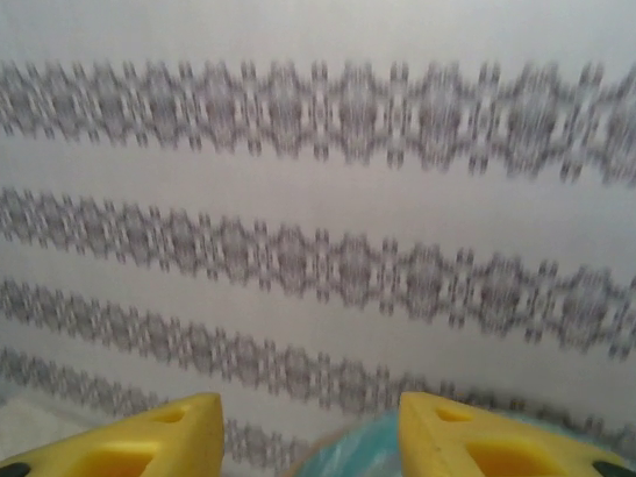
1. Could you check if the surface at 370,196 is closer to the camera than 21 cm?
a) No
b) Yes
a)
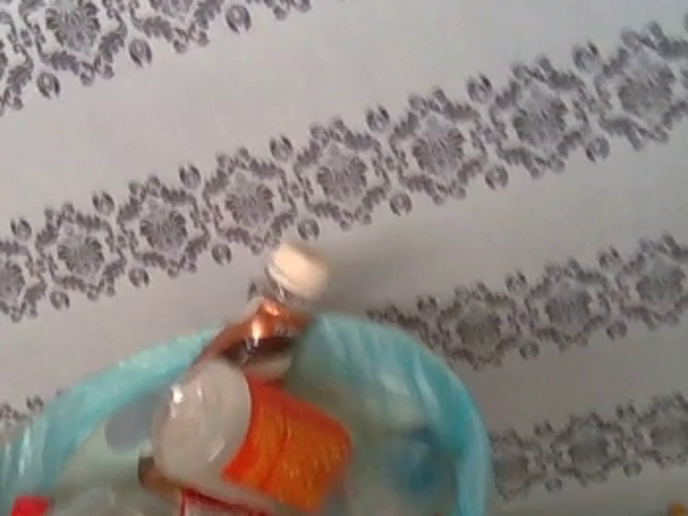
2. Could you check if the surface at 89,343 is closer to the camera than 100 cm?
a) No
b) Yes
b)
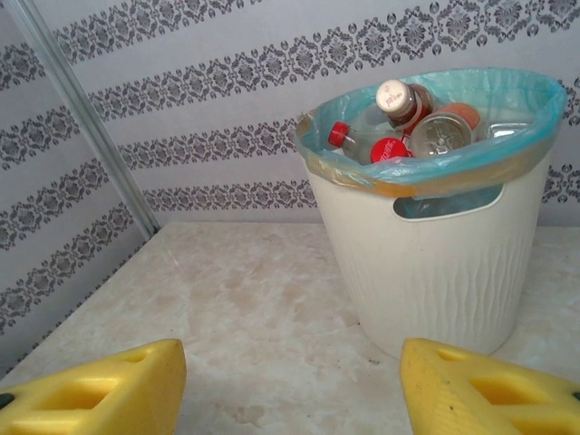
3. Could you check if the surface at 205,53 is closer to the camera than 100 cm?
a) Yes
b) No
a)
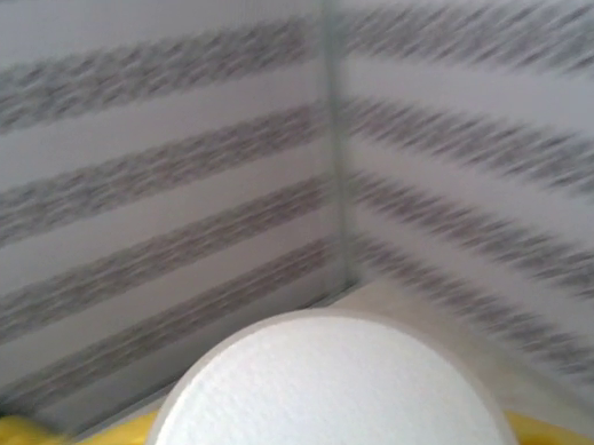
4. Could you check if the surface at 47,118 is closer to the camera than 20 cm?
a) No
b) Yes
a)
